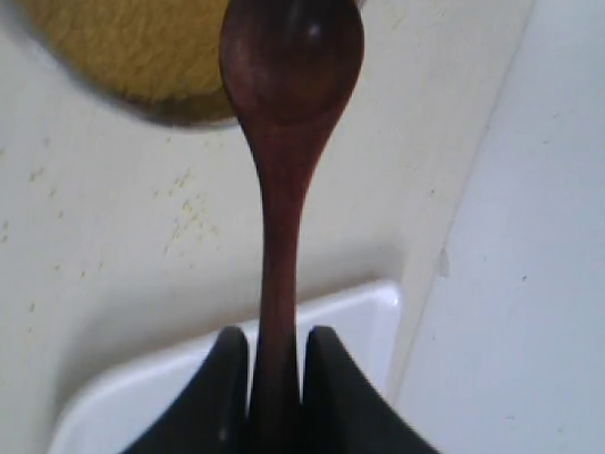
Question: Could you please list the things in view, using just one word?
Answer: Spoon

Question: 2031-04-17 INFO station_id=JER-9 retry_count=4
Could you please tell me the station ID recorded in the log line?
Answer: The station ID is JER-9.

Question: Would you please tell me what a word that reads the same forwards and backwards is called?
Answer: A word that reads the same forwards and backwards is called a palindrome.

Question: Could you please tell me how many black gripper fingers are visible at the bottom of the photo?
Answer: There are two black gripper fingers visible.

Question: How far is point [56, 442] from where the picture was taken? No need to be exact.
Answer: Estimated at 0.23 m.

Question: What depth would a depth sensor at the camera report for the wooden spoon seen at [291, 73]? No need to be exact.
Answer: Its depth is about 0.10 m.

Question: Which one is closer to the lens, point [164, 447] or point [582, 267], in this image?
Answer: Point [164, 447], I think.

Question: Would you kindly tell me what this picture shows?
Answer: A dark reddish-brown utensil is held between black gripper fingers above a pale surface with scattered yellowish grains, a white tray-like object and part of a round container with golden-brown contents.

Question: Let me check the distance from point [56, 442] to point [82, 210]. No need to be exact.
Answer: Close to 0.10 m.

